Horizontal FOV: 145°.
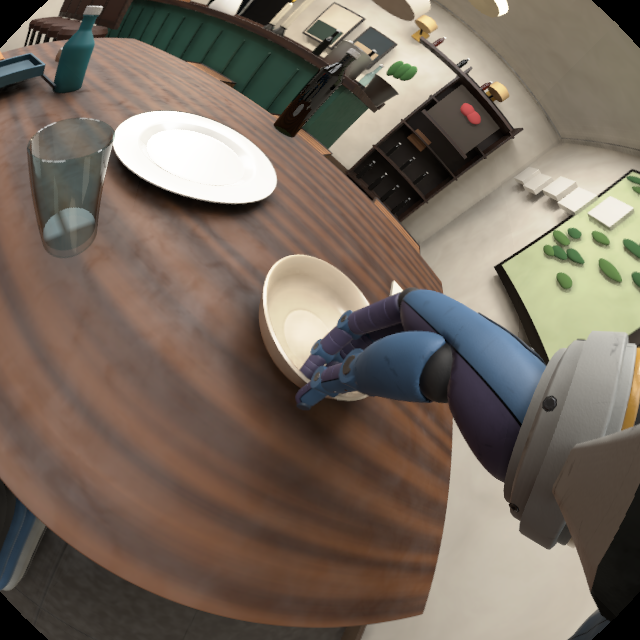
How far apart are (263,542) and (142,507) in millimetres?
92

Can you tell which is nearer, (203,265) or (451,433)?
(203,265)

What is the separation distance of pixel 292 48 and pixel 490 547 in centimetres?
249.8

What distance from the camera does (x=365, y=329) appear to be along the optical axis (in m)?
0.162

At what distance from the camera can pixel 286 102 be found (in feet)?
3.340

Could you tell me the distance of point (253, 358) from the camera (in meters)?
0.212

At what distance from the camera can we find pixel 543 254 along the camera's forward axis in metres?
1.277

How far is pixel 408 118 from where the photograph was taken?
2.274 metres

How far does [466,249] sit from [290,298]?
2.869m

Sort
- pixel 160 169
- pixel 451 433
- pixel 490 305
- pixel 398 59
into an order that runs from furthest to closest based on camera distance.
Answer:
pixel 398 59
pixel 490 305
pixel 451 433
pixel 160 169

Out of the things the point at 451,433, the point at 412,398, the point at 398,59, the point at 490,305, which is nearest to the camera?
the point at 412,398

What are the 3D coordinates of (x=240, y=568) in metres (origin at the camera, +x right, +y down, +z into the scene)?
(-0.057, 0.179, 0.112)

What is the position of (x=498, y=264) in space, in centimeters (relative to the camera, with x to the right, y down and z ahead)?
(147.8, -46.0, 169.8)

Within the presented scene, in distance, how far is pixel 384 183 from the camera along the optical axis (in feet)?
10.352

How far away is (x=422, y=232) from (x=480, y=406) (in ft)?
13.501

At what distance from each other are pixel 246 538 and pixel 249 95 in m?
1.750

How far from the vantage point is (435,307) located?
99mm

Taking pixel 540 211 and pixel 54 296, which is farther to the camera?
pixel 540 211

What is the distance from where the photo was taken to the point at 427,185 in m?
2.962

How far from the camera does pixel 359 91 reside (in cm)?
92.8

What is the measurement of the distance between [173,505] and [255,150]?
483 millimetres

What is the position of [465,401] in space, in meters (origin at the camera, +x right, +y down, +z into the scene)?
(0.043, 0.024, 0.064)

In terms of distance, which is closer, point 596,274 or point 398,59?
point 596,274
